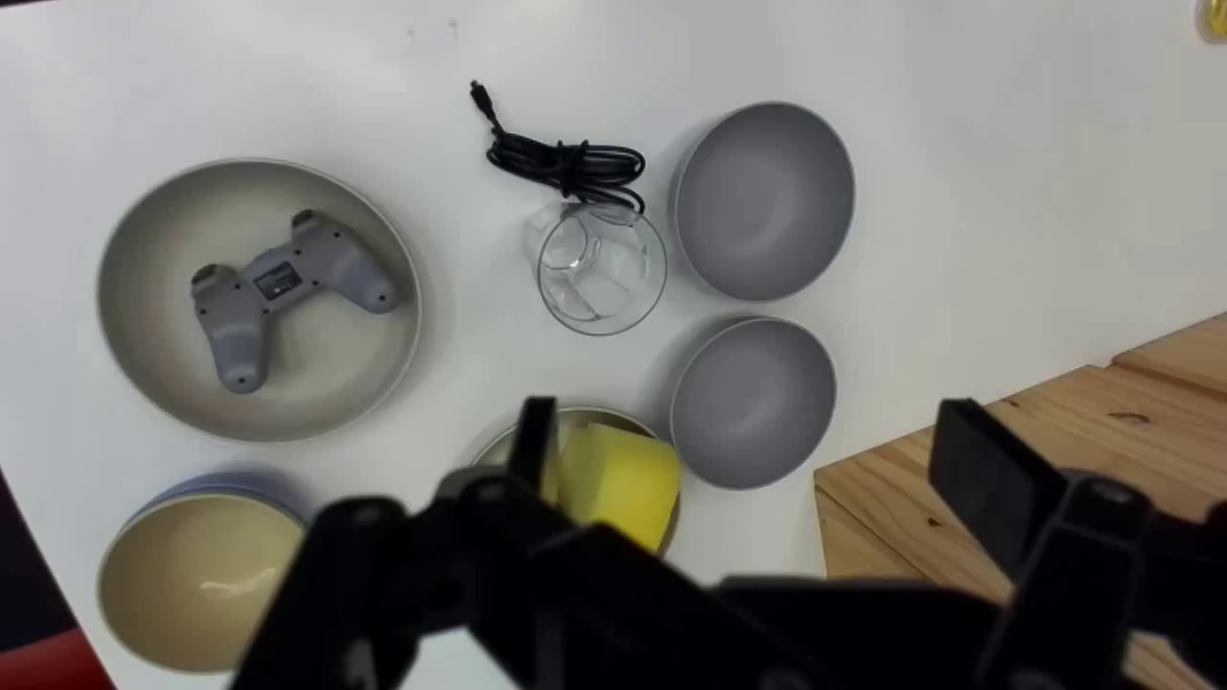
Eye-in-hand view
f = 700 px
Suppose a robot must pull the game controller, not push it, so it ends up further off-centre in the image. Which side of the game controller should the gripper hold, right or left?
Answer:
left
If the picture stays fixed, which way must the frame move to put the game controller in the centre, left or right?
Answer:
left
